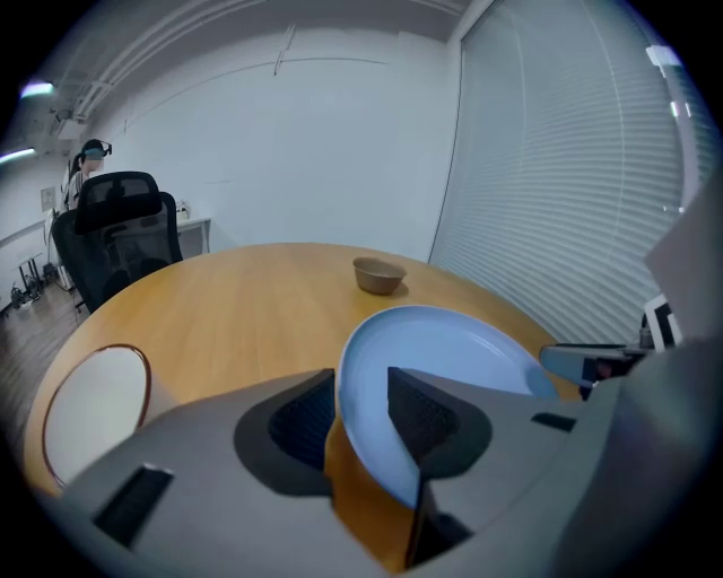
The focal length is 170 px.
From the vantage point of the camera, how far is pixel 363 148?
0.983 meters

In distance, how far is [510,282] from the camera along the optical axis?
470 millimetres

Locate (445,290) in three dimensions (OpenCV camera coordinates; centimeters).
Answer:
(20.6, 0.3, 39.9)

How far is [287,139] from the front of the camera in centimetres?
93.2

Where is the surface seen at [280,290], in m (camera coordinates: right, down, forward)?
(-0.145, 0.002, 0.284)

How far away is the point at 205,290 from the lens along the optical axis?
23.8 centimetres

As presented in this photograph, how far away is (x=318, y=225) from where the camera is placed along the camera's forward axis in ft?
4.028

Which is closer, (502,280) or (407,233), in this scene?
(502,280)

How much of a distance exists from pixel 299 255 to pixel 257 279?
19.6cm

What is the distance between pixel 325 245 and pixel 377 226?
69.4 cm

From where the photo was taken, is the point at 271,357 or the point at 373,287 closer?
the point at 271,357

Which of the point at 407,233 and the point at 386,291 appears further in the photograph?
the point at 407,233

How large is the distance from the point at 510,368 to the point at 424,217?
3.771 ft

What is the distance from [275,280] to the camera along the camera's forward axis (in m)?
0.318

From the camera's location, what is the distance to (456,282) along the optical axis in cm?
47.6

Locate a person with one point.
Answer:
(85,159)

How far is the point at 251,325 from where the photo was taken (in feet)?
0.636

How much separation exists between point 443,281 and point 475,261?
342 mm
